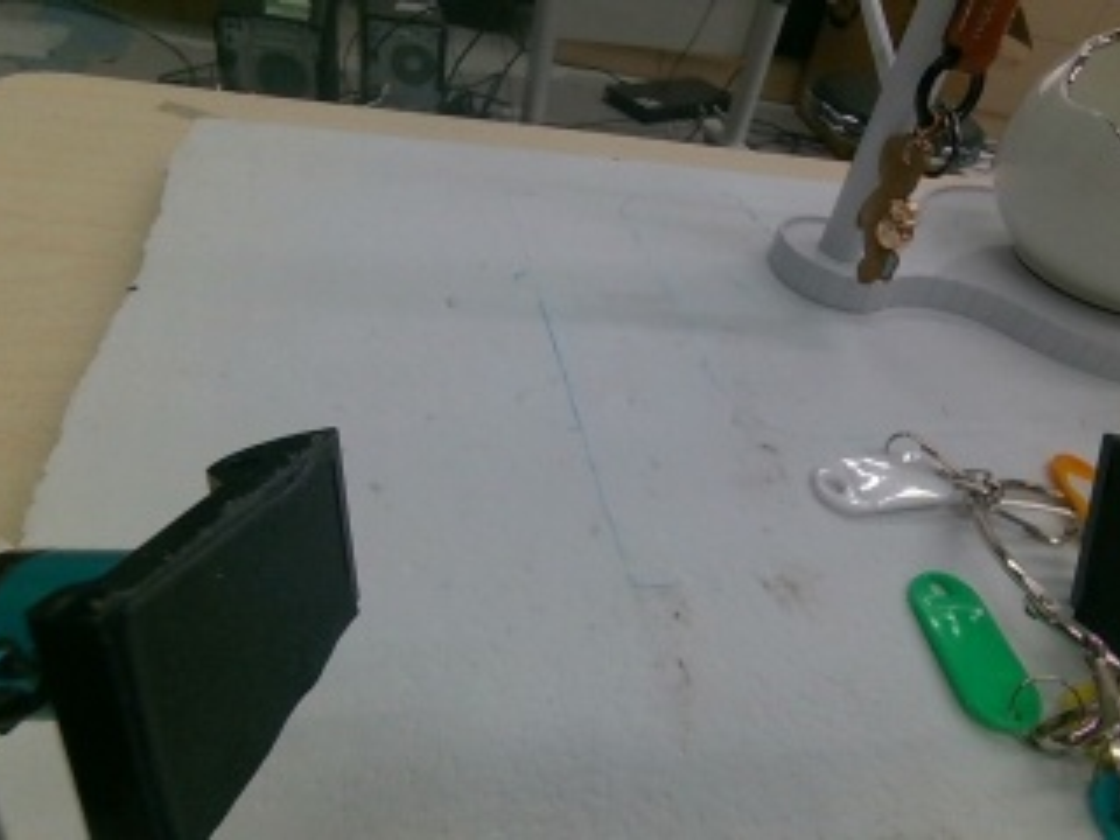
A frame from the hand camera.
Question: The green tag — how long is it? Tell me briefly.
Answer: Along its longest axis, the green tag measures 4.7 cm.

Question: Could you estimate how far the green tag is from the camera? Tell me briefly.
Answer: From where the picture was taken, the green tag is about 19.2 cm away.

